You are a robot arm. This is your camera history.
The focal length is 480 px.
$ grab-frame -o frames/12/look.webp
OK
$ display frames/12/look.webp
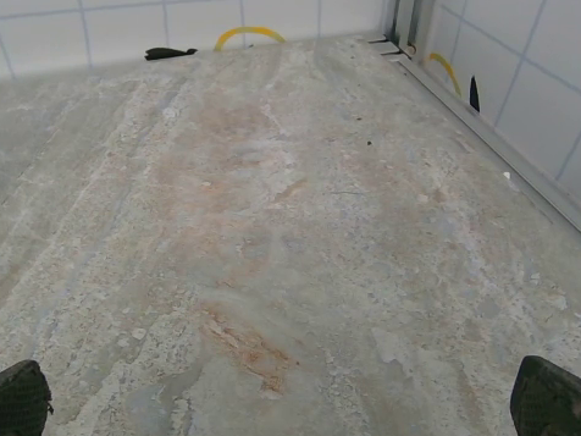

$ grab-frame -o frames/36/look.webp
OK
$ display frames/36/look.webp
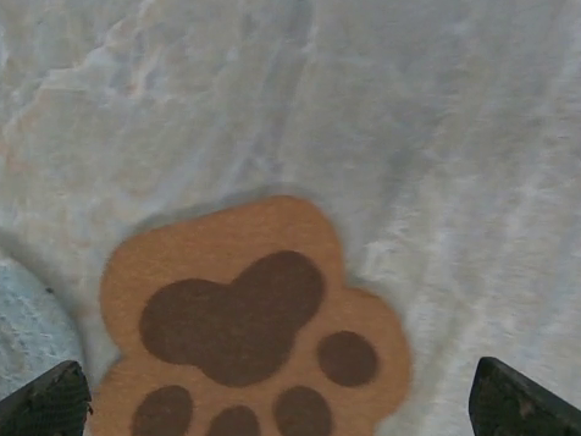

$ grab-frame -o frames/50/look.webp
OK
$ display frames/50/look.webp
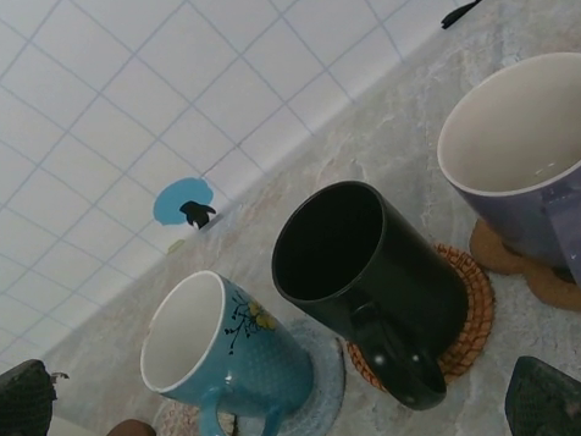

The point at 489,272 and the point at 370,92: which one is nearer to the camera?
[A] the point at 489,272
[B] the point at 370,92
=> [A] the point at 489,272
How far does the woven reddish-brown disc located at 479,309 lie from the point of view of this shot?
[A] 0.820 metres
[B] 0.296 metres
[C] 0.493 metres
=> [B] 0.296 metres
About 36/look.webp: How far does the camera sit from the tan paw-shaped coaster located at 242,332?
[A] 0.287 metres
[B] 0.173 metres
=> [B] 0.173 metres
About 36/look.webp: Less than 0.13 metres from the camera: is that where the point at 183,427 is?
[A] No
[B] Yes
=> [A] No
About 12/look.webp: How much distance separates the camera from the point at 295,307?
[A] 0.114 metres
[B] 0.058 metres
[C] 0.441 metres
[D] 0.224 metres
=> [D] 0.224 metres
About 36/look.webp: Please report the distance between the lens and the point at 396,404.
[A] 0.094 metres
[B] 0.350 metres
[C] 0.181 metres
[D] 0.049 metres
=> [C] 0.181 metres
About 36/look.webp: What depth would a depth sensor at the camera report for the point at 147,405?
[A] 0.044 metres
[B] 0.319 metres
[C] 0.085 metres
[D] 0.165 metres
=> [D] 0.165 metres
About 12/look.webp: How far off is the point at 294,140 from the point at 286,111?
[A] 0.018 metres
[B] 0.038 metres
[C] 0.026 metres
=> [B] 0.038 metres
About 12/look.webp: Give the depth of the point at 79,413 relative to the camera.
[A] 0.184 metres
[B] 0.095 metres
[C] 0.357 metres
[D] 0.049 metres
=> [A] 0.184 metres
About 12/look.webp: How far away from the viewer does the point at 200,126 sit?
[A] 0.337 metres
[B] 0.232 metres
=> [A] 0.337 metres
